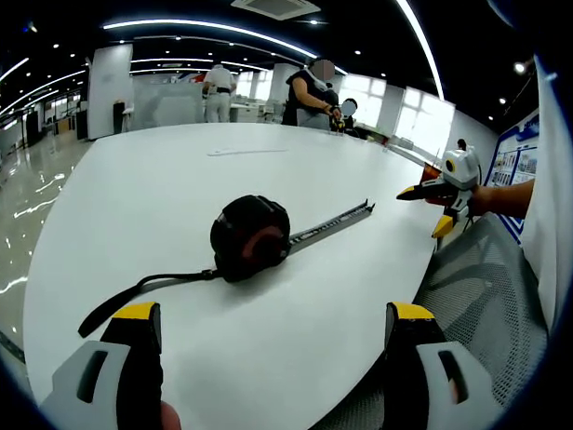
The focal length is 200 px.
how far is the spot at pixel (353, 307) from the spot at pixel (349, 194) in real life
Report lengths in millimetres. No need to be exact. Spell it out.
three hundred thirty-seven millimetres

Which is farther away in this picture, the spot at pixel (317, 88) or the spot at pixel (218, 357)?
the spot at pixel (317, 88)

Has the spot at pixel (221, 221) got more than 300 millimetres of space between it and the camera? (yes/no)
no

